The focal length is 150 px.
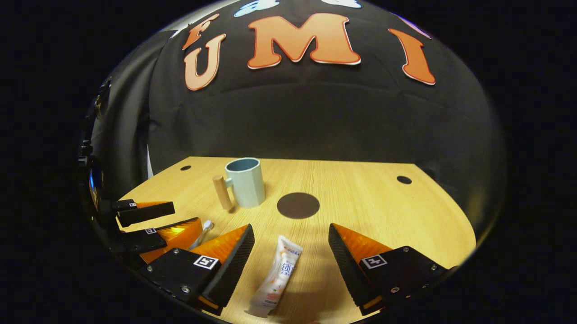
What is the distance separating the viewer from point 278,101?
40.9cm

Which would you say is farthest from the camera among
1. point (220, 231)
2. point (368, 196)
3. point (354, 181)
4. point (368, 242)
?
point (354, 181)

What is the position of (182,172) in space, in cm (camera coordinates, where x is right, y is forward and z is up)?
(-41.9, 44.5, -2.9)

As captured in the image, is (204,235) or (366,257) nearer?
(366,257)

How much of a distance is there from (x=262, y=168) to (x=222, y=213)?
0.225m

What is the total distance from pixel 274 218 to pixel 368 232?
0.558ft

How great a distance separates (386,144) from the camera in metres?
0.401

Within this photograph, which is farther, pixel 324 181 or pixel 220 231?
pixel 324 181

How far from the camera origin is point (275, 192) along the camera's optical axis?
32.3cm

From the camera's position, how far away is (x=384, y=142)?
1.306ft

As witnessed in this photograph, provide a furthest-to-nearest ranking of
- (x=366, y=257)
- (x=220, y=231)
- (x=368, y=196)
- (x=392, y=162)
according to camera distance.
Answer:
(x=392, y=162) > (x=368, y=196) > (x=220, y=231) > (x=366, y=257)

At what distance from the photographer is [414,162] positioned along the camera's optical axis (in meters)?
0.405

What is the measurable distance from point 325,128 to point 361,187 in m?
0.228

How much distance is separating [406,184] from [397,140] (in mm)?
180

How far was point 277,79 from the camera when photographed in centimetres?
36.8

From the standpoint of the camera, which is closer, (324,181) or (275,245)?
(275,245)

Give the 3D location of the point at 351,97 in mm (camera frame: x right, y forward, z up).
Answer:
(178, 349, 227)

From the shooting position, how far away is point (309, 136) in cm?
45.2

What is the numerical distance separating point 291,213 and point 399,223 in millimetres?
212

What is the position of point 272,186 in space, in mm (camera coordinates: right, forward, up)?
(-43, 347, -57)

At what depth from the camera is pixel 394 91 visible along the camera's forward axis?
0.292 metres

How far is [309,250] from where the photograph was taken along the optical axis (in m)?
0.177

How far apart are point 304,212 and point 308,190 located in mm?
78
